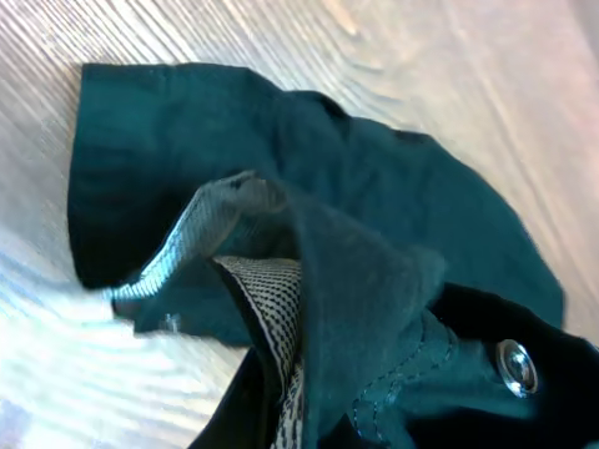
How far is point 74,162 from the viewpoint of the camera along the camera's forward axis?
24.5cm

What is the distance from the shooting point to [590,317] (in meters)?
0.538

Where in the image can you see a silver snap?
[517, 366]

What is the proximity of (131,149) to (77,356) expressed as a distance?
0.464 ft

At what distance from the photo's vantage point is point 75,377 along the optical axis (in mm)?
261

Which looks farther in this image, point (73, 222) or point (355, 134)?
point (355, 134)

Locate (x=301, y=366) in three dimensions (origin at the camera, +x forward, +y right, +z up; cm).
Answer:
(8.1, 0.0, -2.8)

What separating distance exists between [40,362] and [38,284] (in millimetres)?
51

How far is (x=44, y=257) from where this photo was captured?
0.802 ft

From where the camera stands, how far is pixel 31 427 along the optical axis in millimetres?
253

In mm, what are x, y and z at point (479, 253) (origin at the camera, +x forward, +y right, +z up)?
(415, 181, -30)

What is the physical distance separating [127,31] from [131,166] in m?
0.085

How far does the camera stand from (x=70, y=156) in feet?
0.803

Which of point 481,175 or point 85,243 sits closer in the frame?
point 85,243

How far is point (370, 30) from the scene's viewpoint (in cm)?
33.3

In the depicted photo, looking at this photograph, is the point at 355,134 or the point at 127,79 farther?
the point at 355,134

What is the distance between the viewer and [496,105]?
41.1 cm

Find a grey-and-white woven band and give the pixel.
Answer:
(270, 293)

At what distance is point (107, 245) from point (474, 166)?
0.340 meters
